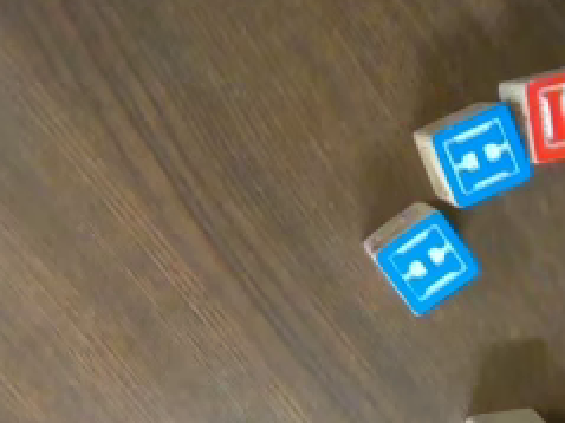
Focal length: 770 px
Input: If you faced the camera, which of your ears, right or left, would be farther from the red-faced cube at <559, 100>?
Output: Right.
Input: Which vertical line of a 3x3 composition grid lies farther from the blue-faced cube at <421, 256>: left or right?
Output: Left.
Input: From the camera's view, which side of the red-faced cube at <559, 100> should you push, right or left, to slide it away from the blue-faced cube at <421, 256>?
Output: Left.
